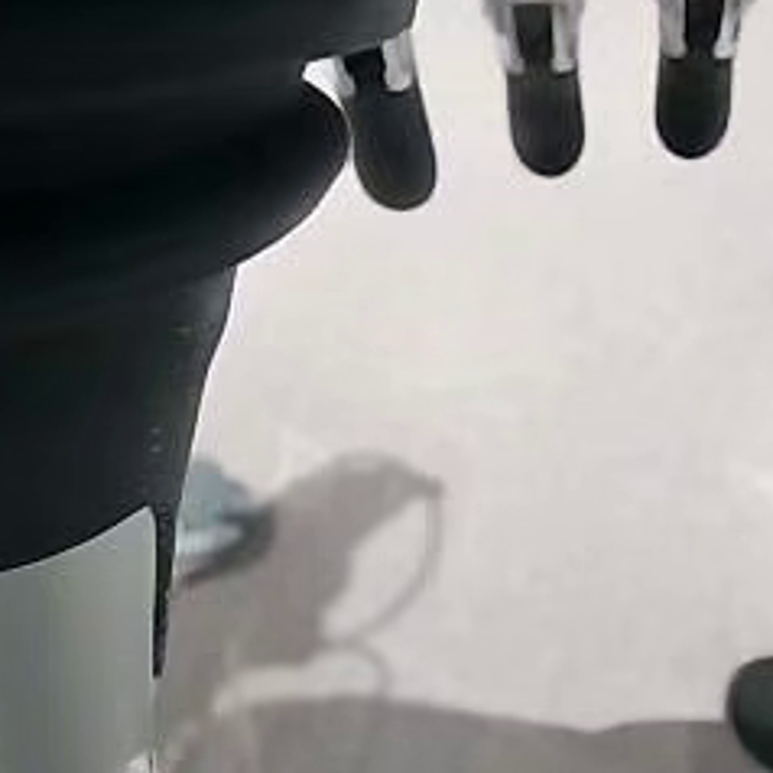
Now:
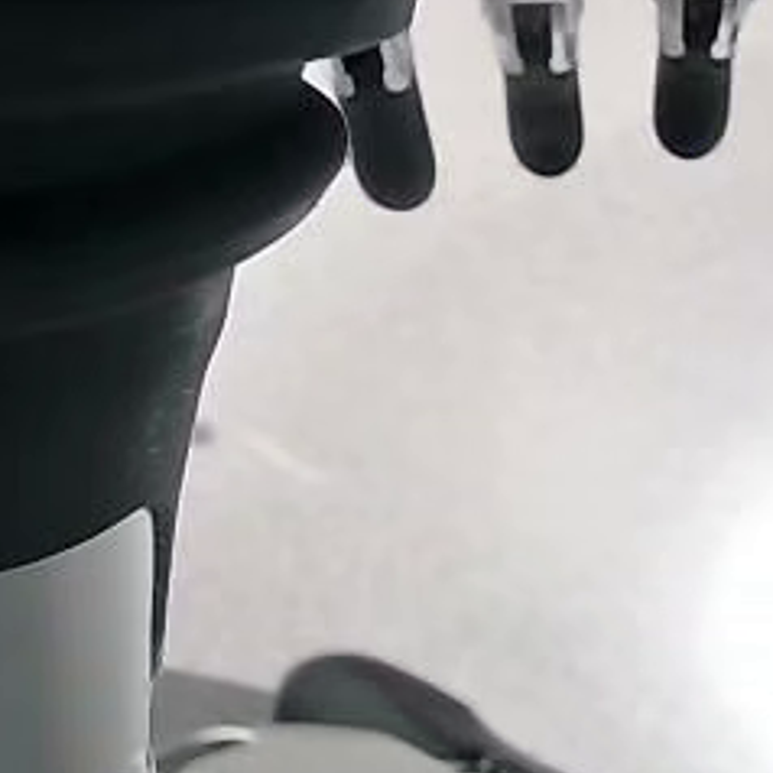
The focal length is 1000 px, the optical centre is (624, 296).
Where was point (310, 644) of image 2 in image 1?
[746, 652]
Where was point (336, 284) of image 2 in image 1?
[699, 310]
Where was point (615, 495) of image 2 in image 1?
out of view
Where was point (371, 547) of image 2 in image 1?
out of view
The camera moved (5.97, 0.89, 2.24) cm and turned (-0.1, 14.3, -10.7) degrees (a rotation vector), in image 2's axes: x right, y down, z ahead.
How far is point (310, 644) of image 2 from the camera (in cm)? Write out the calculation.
In image 1: (746, 652)
Lens distortion: small
With the camera's turn undone = (746, 652) rotated by (0.1, -14.3, 10.7) degrees = (428, 646)
Disparity in x = 428 - 310 = 118 px
Pixels from centre = 428 - 624 = -196 px
Depth = (focal length * move right - pixels from centre * move ahead) / disparity = (1000 * 5.97 - (-196) * 2.24) / 118 = (5970 - (-439.04)) / 118 = 6409.04 / 118 = 54.3 cm
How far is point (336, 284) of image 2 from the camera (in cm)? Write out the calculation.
In image 1: (699, 310)
Lens distortion: small
With the camera's turn undone = (699, 310) rotated by (0.1, -14.3, 10.7) degrees = (445, 299)
Disparity in x = 445 - 336 = 109 px
Pixels from centre = 445 - 624 = -179 px
Depth = (focal length * move right - pixels from centre * move ahead) / disparity = (1000 * 5.97 - (-179) * 2.24) / 109 = (5970 - (-400.96)) / 109 = 6370.96 / 109 = 58.4 cm
